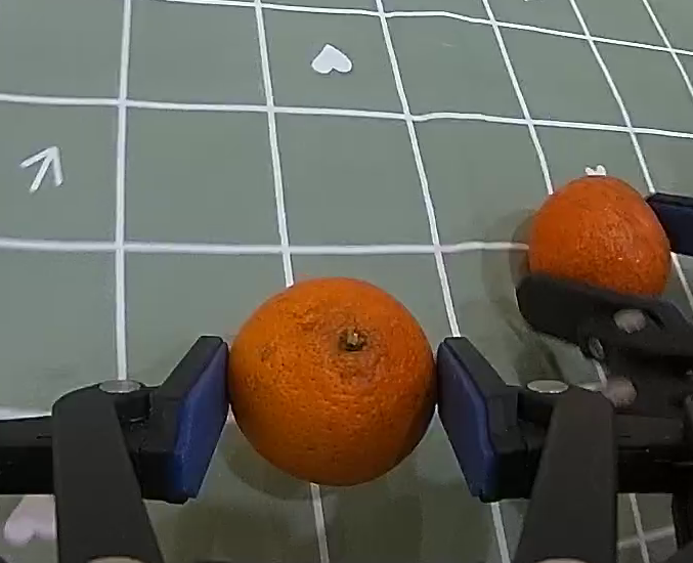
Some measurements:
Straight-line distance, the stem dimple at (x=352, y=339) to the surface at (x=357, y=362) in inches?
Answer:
Around 0.2 inches.
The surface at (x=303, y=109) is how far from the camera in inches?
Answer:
Around 9.5 inches.
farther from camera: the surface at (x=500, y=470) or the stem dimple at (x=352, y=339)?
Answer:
The stem dimple at (x=352, y=339).
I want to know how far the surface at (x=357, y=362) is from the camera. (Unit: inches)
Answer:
Around 5.4 inches.
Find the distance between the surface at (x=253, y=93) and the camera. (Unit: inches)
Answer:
Around 9.4 inches.
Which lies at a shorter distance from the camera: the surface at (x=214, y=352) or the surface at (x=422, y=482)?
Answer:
The surface at (x=214, y=352).
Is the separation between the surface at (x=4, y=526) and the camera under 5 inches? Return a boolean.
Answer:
False
